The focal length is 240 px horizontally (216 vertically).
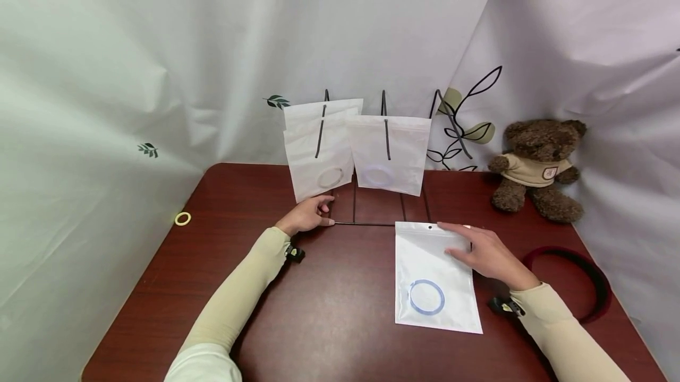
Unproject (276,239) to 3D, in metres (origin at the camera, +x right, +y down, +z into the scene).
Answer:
(-0.138, 0.106, 0.489)

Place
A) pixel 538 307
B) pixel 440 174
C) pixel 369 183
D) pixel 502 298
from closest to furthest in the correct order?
pixel 538 307 < pixel 502 298 < pixel 369 183 < pixel 440 174

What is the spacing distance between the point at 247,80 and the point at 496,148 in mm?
631

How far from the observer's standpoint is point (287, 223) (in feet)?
1.677

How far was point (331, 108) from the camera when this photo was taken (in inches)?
18.73

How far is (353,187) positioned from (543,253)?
0.471 metres

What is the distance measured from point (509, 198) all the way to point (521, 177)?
9.0cm

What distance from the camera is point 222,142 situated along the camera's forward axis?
0.681 m

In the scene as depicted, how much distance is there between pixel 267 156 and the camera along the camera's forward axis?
74.6 cm

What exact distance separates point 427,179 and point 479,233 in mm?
278

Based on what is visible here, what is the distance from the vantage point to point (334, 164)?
56.6 cm

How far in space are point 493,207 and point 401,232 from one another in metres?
0.267

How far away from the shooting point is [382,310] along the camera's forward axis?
488mm

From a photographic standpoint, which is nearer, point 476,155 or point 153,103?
point 153,103

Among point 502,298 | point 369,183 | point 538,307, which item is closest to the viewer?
point 538,307

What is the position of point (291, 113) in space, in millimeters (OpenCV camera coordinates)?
(-101, -163, 463)

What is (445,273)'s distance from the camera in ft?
1.706

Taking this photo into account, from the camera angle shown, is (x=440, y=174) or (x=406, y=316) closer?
(x=406, y=316)

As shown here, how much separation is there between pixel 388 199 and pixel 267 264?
358 mm

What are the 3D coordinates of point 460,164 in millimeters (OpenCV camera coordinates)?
(340, -89, 723)

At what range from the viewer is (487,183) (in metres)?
0.714

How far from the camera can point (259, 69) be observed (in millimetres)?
484
